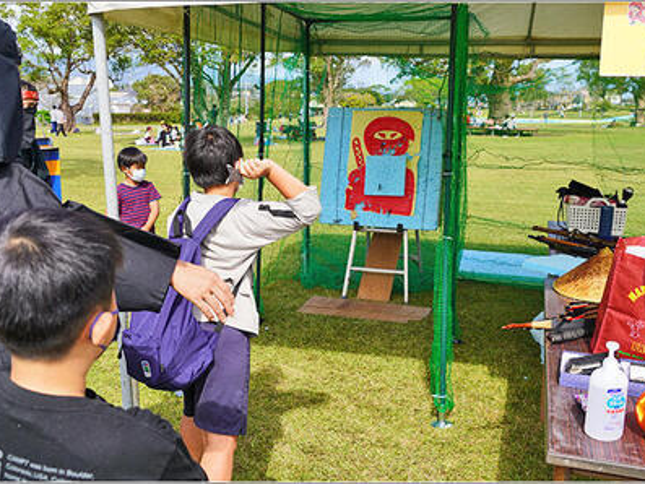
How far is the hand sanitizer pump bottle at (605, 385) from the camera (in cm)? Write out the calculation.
Edges: (612, 340), (602, 441)
Actual size ≈ 31.1 cm
Size in pixels = √((612 - 602)² + (441 - 340)²) = 101 px
Focal length ≈ 630 px
Distance = focal length · actual size / size in pixels = 630 · 31.1 / 101 = 194.0 cm
